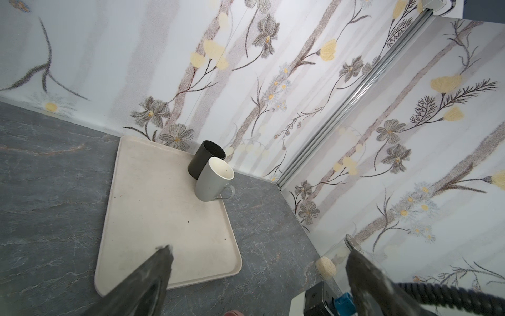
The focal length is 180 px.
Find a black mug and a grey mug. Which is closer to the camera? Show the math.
Black mug: pixel (209, 146), depth ~ 56.1 cm
Grey mug: pixel (216, 176), depth ~ 44.6 cm
Depths: 44.6 < 56.1
Closer: grey mug
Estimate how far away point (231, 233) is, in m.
0.464
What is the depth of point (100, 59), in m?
0.410
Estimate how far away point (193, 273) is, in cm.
33.9
